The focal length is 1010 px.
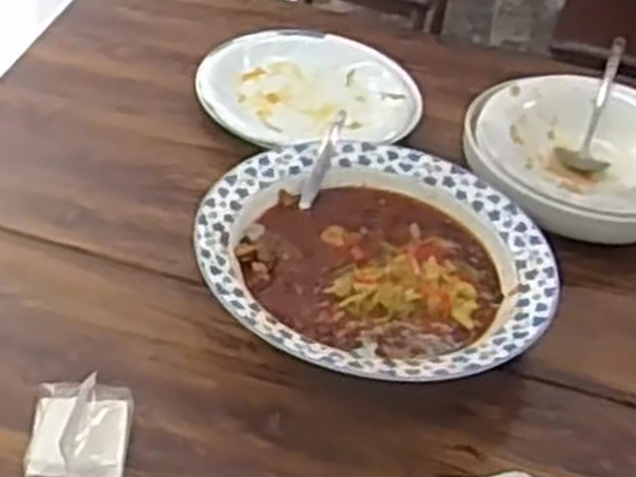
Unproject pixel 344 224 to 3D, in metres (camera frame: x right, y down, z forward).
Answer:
(0.029, -0.015, 1.162)

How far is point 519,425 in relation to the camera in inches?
39.88

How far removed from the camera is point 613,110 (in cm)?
136.7

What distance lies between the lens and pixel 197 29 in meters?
1.532

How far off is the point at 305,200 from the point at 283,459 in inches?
13.30

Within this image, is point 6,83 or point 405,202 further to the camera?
point 6,83

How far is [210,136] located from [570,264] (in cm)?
47.1

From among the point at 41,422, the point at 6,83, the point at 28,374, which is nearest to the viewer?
the point at 41,422

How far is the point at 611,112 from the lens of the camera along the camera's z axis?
137.0cm

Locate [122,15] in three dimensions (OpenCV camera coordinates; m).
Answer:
(-0.299, -0.340, 1.539)

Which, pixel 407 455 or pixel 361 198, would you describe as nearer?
pixel 407 455

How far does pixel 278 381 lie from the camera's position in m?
1.036

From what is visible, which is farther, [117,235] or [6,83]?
[6,83]

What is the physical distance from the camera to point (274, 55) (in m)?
1.444

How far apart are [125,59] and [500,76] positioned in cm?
57.1

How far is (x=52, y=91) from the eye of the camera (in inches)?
53.15

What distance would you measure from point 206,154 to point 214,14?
1.292ft

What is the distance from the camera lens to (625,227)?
122.8 centimetres

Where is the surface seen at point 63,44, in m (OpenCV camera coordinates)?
(-0.365, -0.278, 1.434)

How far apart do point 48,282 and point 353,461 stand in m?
0.394

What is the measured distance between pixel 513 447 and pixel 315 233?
32.3 cm

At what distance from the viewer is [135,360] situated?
1.036 m

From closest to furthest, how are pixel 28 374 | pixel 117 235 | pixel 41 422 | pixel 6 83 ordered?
pixel 41 422 < pixel 28 374 < pixel 117 235 < pixel 6 83
